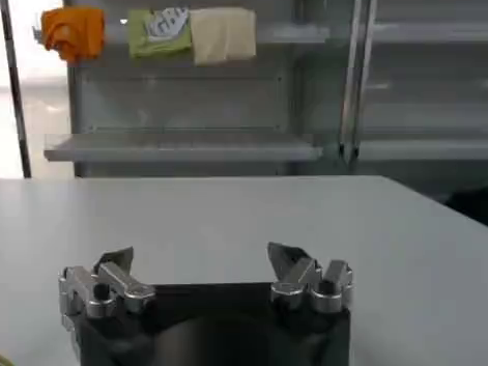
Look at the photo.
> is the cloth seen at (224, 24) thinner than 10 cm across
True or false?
False.
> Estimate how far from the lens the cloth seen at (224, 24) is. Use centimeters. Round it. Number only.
101
